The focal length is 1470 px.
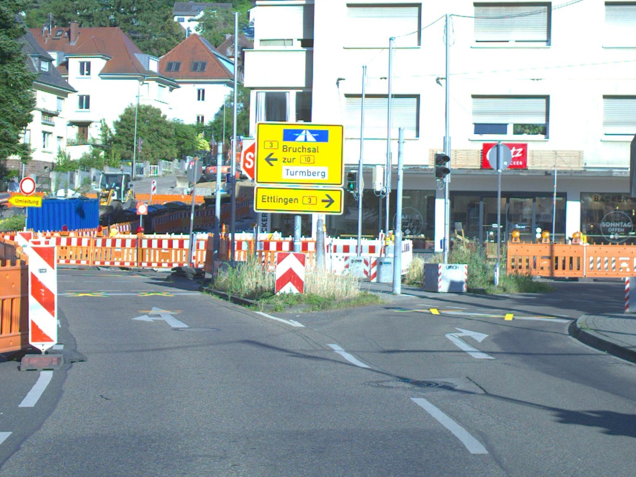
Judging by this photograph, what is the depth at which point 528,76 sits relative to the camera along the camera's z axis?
47566 mm

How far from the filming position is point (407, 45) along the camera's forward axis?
159 ft

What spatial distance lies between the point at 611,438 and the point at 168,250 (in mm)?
35001

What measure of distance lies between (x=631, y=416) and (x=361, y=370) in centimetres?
411

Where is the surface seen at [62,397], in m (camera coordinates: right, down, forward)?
(-2.21, 1.37, 12.77)

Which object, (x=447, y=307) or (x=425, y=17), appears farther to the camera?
(x=425, y=17)

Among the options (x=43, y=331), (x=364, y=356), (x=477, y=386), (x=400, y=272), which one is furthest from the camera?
(x=400, y=272)

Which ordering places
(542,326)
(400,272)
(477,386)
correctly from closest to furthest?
1. (477,386)
2. (542,326)
3. (400,272)

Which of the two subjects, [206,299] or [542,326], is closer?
[542,326]

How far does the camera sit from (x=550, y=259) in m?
41.3

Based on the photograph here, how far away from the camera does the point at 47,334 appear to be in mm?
15622

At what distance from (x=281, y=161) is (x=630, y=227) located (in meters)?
21.6

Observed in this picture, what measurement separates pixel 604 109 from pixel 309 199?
2127 centimetres

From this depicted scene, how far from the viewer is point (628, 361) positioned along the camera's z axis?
1738 centimetres

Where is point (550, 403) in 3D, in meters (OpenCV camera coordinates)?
(2.01, 1.42, 12.78)

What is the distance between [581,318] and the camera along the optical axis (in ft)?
82.1

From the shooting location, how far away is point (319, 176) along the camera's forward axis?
28234mm

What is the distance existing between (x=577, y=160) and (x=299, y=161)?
19603 millimetres

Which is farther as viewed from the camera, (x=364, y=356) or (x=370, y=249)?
(x=370, y=249)

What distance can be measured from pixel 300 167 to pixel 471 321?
20.1 feet

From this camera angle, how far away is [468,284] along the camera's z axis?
31.8m

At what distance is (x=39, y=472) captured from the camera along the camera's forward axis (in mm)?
9113

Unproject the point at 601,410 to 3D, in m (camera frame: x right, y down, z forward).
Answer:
(2.38, 1.44, 12.41)
